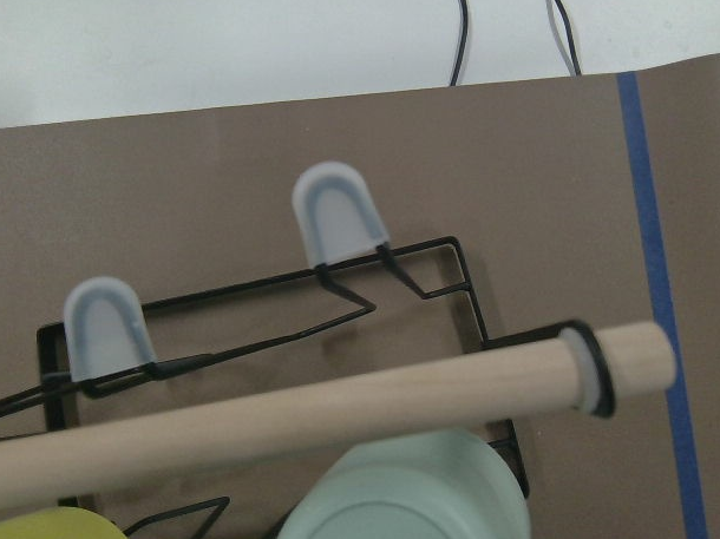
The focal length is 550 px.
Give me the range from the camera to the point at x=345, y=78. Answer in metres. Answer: 0.428m.
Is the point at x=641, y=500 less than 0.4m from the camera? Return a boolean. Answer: True
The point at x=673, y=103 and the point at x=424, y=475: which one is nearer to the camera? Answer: The point at x=424, y=475.
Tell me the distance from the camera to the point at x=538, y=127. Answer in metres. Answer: 0.301m.
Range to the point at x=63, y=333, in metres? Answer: 0.303m.
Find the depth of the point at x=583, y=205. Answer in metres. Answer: 0.291m.
